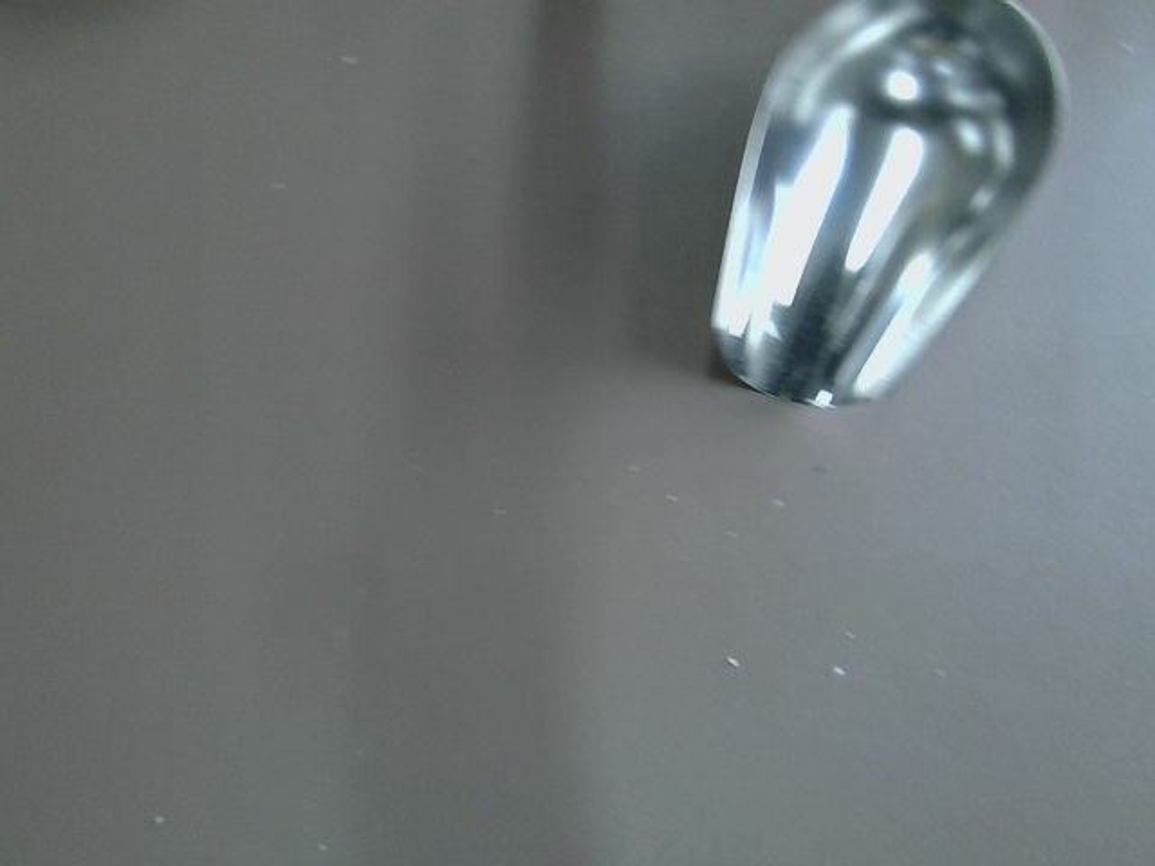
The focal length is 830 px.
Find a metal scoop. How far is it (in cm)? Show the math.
Position in the image: (899, 143)
Edge pixels: (751, 130), (994, 251)
Size in the image = √((994 − 751)² + (251 − 130)²) = 271 px
Real size ≈ 9.6 cm
Distance = focal length × real size ÷ size in the image = 830 × 9.6 ÷ 271 = 29.4 cm
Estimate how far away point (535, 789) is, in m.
0.318
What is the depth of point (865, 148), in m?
0.292
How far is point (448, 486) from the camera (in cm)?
32.2
